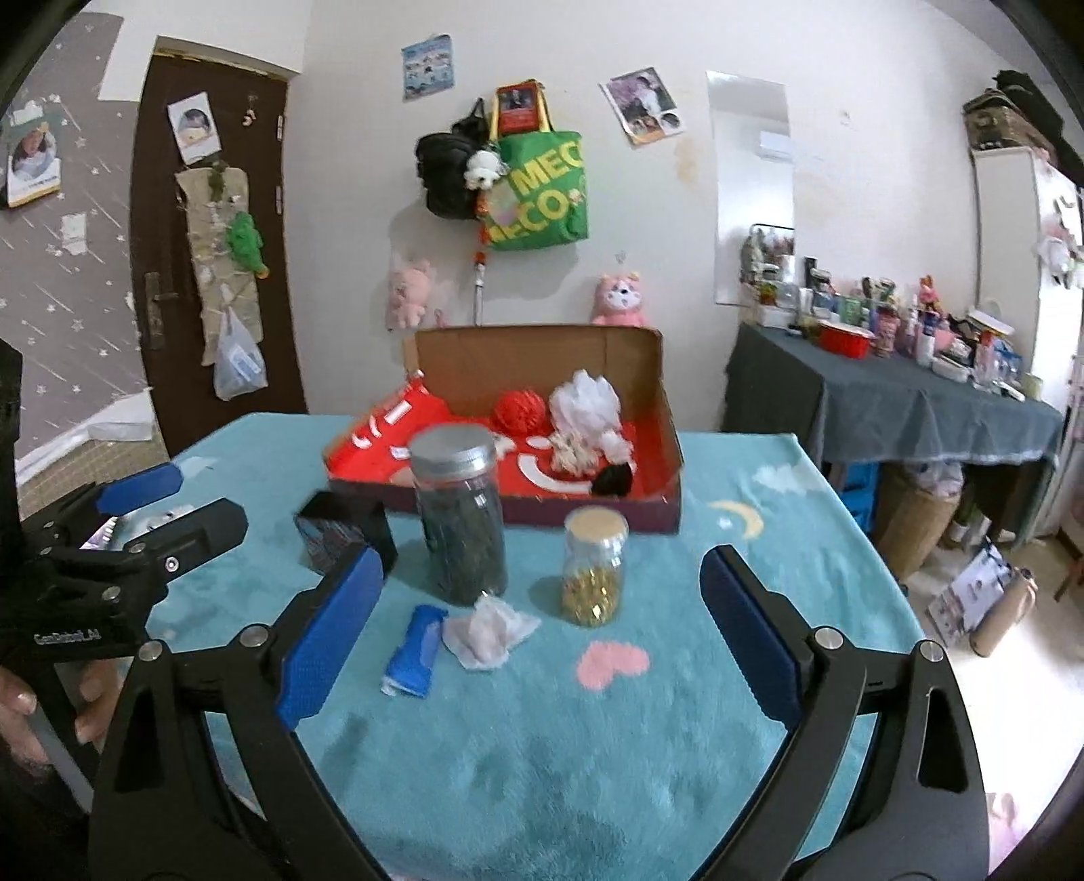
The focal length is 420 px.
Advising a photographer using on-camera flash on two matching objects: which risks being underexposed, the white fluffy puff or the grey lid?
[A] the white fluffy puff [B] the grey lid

A

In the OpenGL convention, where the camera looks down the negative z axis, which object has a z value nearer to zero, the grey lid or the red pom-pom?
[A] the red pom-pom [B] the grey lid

B

